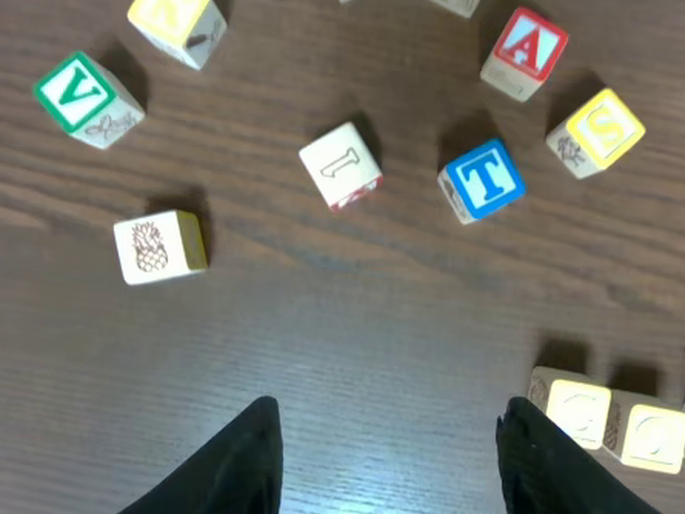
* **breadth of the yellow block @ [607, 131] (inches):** 1
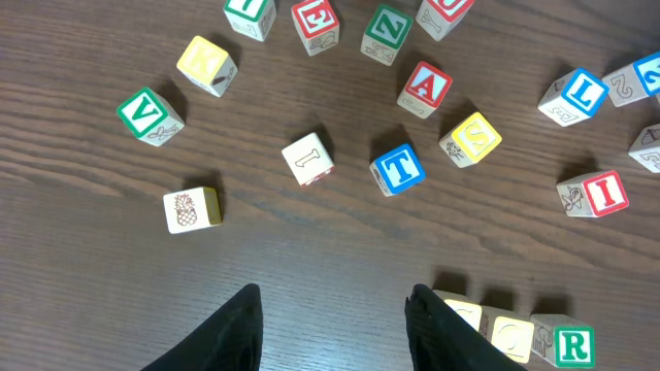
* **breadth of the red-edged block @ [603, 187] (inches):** 1
